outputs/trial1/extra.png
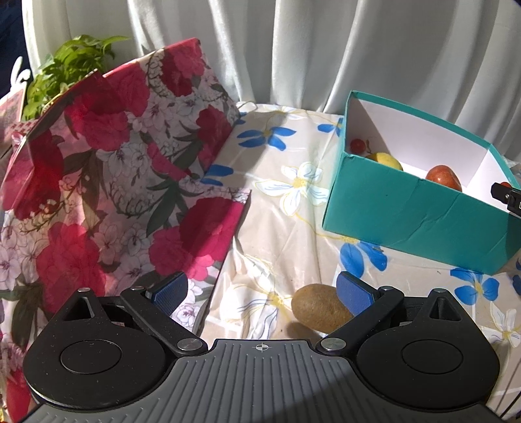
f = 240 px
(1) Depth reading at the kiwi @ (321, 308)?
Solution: 0.189 metres
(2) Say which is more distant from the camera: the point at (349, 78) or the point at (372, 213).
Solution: the point at (349, 78)
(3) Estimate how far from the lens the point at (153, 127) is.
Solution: 0.290 metres
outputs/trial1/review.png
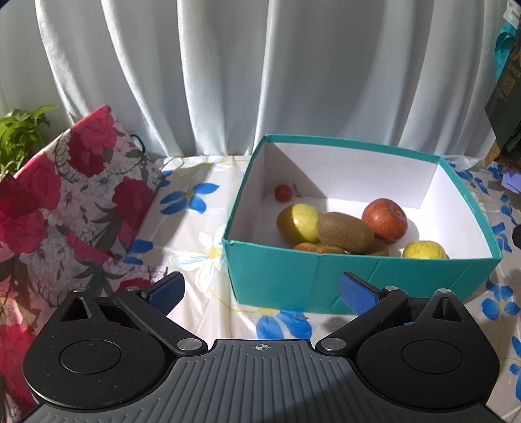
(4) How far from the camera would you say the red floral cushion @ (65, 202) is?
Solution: 0.254 metres
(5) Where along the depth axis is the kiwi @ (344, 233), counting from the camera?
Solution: 0.247 metres
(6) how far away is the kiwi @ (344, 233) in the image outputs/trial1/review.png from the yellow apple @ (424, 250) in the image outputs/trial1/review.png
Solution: 0.106 metres
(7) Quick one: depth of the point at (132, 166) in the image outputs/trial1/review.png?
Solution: 0.377 metres
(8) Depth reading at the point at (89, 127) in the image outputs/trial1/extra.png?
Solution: 0.200 metres
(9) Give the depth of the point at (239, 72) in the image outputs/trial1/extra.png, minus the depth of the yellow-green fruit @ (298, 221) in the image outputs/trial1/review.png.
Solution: 0.177 metres
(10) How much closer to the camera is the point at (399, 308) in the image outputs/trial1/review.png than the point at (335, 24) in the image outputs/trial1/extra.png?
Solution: 0.269 metres
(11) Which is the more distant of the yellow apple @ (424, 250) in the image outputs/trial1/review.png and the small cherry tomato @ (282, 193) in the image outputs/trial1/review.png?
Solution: the small cherry tomato
